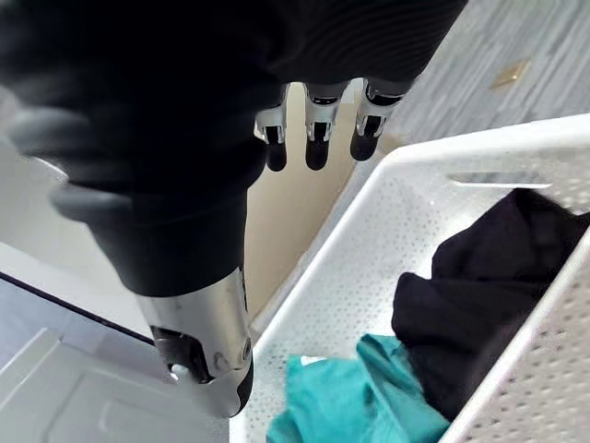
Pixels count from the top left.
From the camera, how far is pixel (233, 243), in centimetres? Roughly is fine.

6 cm

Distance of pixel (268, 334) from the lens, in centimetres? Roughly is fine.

35 cm

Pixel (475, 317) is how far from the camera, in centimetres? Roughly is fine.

23 cm

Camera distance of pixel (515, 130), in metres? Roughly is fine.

0.23 m

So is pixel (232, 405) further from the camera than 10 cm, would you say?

No

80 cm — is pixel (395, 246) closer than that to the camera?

Yes

